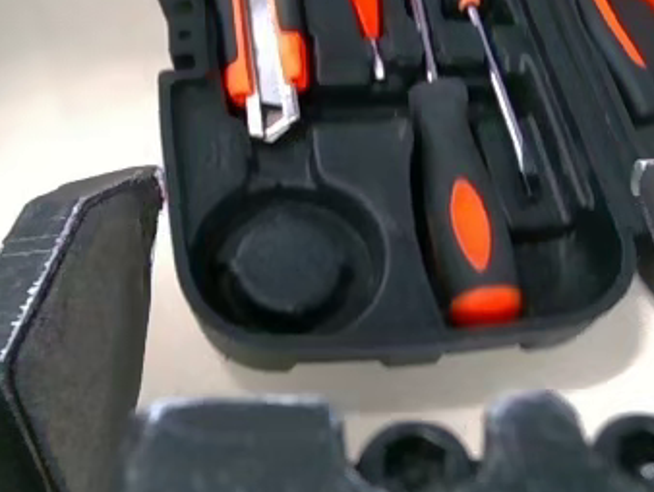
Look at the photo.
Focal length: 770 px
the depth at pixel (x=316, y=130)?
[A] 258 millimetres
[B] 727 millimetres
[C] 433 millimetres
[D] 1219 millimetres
[A] 258 millimetres
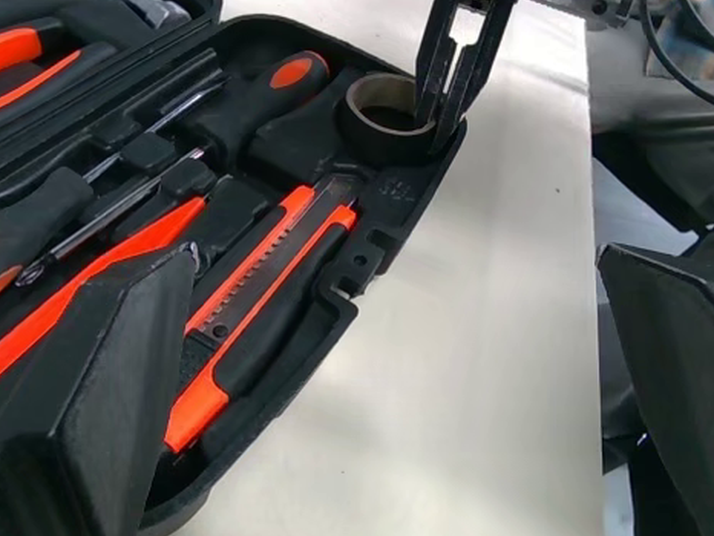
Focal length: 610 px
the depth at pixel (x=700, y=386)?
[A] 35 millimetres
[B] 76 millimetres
[B] 76 millimetres
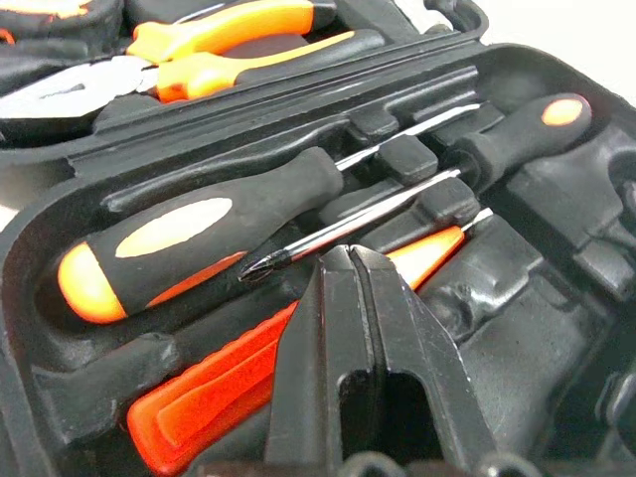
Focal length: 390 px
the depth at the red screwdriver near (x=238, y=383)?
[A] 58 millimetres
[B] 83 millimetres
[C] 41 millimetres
[B] 83 millimetres
